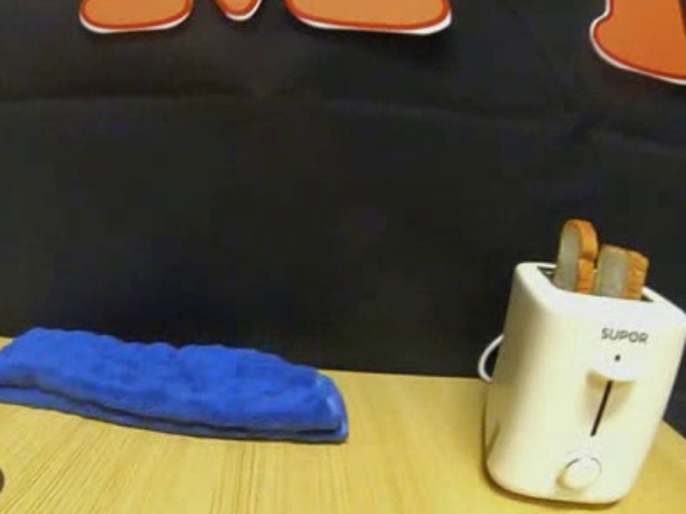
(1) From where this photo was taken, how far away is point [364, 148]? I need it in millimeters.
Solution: 569 mm
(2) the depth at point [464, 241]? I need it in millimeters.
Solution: 592 mm
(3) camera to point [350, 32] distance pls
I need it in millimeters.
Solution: 536 mm
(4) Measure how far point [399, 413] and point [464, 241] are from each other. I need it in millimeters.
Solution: 209 mm
